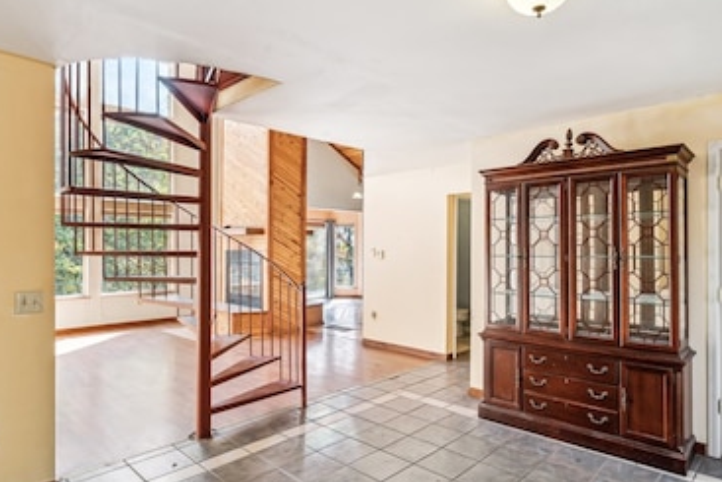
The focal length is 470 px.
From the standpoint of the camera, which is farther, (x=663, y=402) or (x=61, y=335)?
(x=61, y=335)

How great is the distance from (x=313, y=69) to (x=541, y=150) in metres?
1.80

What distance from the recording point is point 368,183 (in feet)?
22.4

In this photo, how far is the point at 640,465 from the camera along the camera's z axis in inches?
110

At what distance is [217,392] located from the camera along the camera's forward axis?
15.3ft

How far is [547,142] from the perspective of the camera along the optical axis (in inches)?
136

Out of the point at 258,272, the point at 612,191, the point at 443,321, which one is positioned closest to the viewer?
the point at 612,191

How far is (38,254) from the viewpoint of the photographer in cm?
284

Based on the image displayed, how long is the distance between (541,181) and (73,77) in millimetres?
4401

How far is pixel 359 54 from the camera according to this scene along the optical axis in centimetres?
266

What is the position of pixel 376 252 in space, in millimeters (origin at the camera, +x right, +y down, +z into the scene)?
(292, 181, 6742)

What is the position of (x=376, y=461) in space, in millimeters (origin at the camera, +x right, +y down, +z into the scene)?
(132, 1454, 3067)

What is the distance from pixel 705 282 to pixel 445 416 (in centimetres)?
219

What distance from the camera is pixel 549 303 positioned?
348 cm

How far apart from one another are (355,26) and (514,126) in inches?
84.5

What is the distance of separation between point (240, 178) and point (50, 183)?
4548mm

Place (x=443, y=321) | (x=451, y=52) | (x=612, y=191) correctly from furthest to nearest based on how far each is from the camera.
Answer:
(x=443, y=321)
(x=612, y=191)
(x=451, y=52)

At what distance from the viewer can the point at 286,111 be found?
383 cm

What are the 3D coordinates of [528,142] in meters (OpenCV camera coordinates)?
(1.50, -0.86, 4.02)

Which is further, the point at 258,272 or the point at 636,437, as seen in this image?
the point at 258,272

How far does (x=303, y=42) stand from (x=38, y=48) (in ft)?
4.50

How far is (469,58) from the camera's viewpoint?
8.65 feet

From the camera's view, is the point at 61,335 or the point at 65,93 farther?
the point at 61,335
